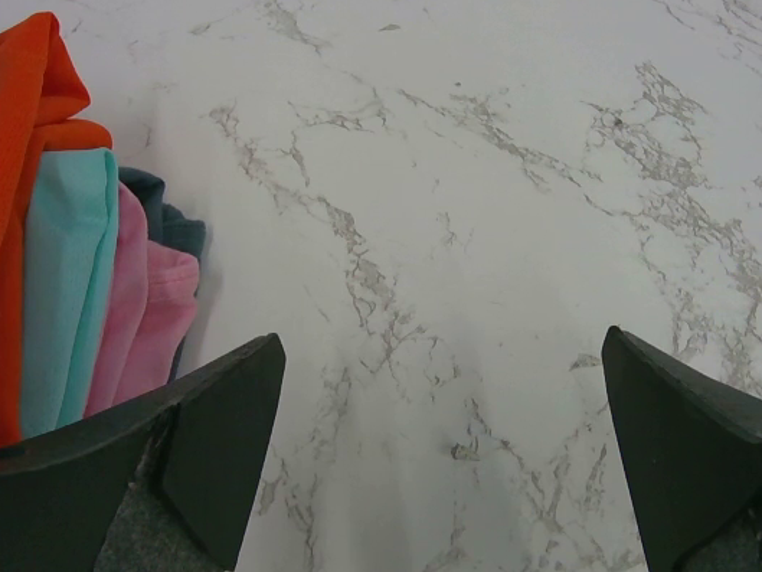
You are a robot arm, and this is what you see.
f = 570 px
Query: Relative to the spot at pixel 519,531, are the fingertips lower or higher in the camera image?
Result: The fingertips are higher in the camera image.
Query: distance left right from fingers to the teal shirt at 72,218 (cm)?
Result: Best guess: 11.5 cm left.
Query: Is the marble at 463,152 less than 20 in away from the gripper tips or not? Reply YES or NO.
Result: YES
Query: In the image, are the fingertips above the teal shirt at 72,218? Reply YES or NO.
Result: NO.
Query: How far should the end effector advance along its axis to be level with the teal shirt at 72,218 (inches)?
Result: Still 1.7 in.
